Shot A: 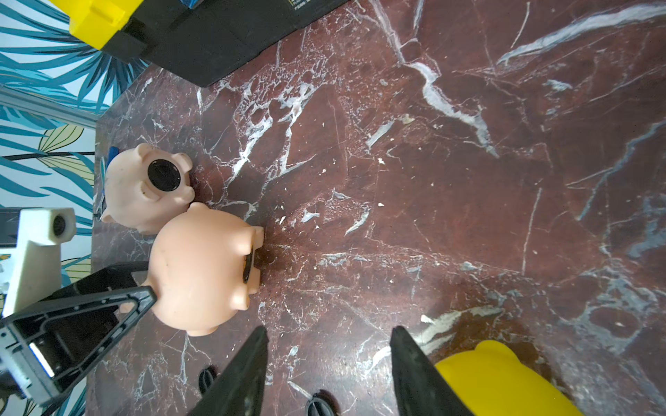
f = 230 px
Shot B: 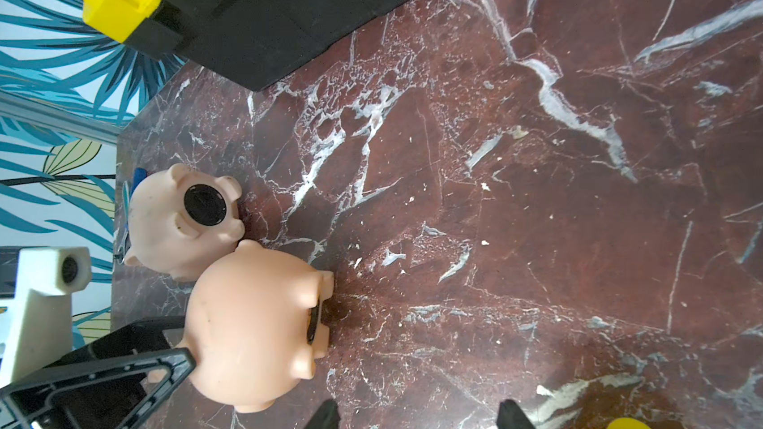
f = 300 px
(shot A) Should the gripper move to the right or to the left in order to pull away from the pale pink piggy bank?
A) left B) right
B
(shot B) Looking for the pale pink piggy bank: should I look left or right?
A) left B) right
A
